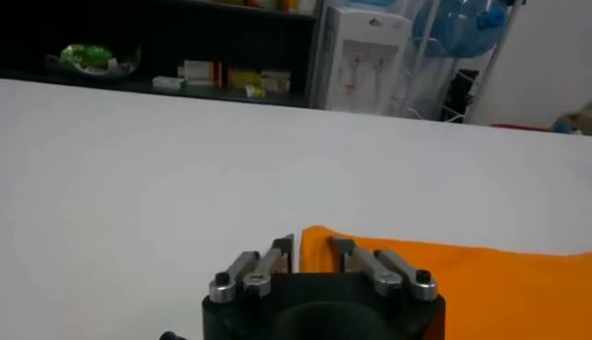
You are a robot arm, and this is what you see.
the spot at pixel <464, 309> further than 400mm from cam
no

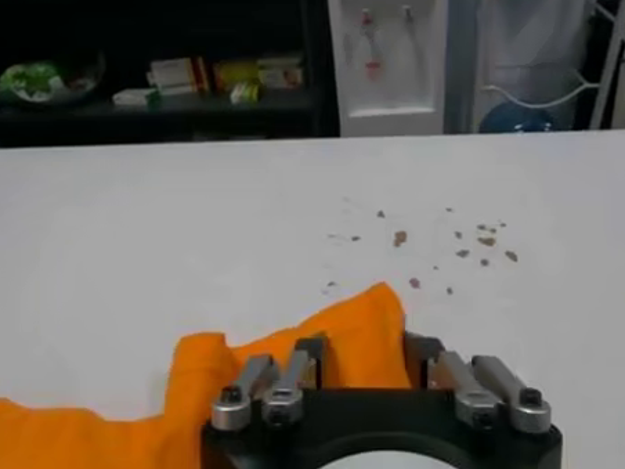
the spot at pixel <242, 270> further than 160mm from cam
yes

